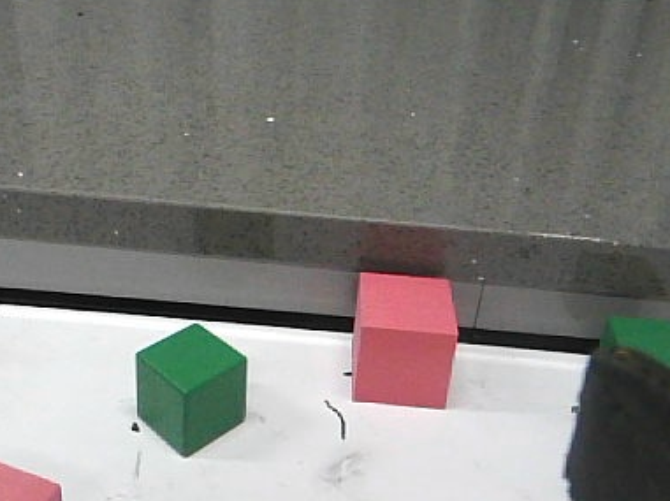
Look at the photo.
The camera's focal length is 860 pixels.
To fit around the green cube at (192,373), the fingers should spread 71 mm.
The estimated width of the pink cube at (407,334) is 62 mm.
